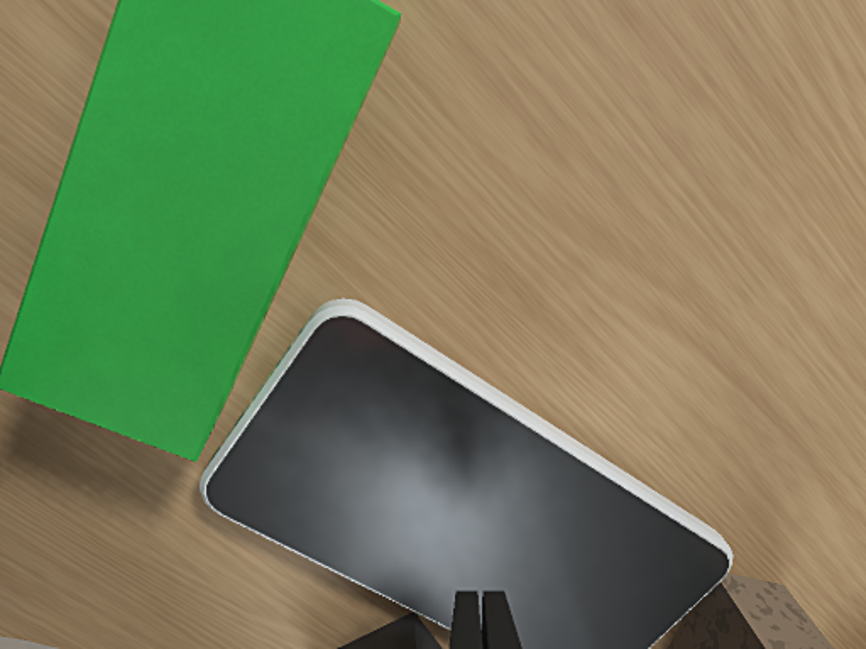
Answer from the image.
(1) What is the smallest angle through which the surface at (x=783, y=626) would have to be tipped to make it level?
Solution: 90 deg
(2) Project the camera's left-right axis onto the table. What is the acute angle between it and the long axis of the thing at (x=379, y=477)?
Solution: 36 deg
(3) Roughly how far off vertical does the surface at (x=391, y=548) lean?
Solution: 90 deg
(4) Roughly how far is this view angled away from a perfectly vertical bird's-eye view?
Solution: 22 deg
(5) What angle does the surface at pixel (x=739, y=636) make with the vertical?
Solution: 0 deg
